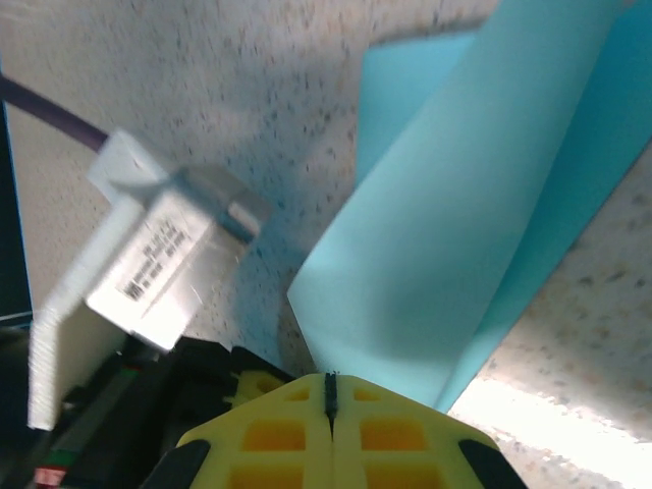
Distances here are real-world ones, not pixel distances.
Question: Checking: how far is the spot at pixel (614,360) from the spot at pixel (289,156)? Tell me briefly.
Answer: Around 120 millimeters, point to point.

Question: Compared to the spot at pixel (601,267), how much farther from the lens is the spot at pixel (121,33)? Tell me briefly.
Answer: By about 156 millimeters.

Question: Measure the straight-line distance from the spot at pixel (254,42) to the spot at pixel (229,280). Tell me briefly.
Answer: Looks like 107 millimeters.

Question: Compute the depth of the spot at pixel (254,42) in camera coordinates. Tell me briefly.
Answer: Looks like 161 millimeters.

